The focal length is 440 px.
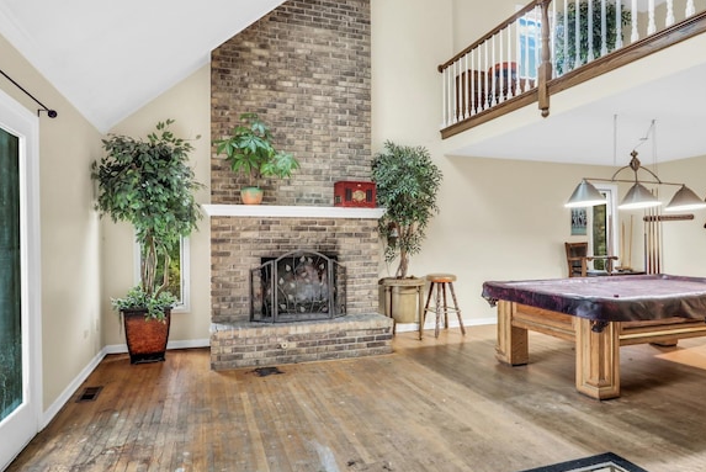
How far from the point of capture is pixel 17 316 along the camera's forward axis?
2.68 m

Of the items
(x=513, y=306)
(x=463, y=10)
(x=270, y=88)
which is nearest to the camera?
(x=513, y=306)

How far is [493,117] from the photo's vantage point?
16.4ft

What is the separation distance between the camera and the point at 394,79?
5871mm

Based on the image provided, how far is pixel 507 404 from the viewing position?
10.8ft

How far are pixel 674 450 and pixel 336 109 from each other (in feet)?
14.4

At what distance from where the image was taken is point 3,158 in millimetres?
2505

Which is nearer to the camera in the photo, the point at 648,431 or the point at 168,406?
the point at 648,431

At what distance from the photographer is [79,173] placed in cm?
381

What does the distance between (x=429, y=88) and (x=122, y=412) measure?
5155 mm

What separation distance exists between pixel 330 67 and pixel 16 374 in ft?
13.9

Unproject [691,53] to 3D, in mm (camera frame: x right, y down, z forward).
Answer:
(2309, -1243, 2974)

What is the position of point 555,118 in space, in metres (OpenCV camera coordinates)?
(1.97, -1.14, 4.28)

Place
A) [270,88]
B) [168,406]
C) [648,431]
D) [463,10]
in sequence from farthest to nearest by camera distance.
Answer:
[463,10] → [270,88] → [168,406] → [648,431]

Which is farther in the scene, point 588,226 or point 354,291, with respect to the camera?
point 588,226

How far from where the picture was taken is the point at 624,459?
2.45 m

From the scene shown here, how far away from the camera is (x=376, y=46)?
5.79m

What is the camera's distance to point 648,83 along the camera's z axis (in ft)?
10.8

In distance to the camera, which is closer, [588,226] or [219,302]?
[219,302]

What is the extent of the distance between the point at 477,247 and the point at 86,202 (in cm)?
482

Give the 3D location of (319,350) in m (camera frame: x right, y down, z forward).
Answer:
(-0.34, 1.18, 4.54)

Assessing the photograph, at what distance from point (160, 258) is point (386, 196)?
2.68 meters

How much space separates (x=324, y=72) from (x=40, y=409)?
13.8ft
